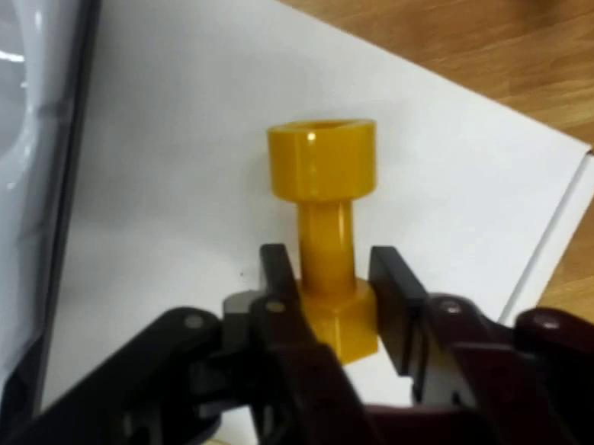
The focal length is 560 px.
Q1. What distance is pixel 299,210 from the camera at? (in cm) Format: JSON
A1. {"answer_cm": 16}

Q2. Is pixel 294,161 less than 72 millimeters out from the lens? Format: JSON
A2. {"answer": false}

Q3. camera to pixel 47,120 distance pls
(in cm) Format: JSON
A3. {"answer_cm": 12}

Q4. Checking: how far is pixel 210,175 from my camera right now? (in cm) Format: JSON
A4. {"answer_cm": 18}

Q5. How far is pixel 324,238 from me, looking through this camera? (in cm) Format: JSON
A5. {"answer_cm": 16}

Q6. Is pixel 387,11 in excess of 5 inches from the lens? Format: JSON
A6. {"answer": true}

